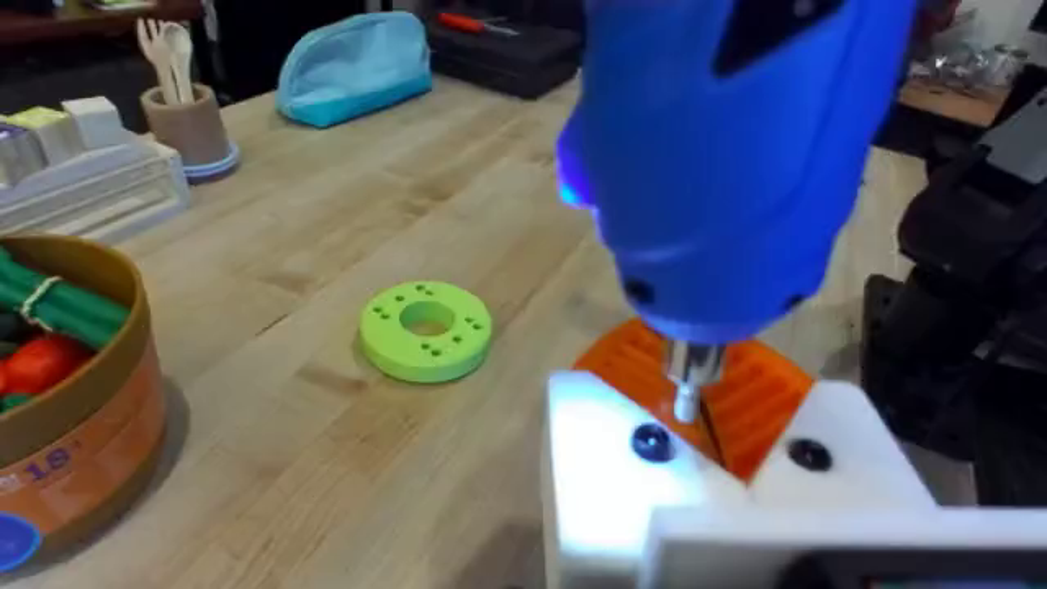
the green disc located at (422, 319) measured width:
3 in
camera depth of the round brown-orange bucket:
10 in
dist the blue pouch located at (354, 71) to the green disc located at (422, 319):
16 in
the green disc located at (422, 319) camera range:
17 in
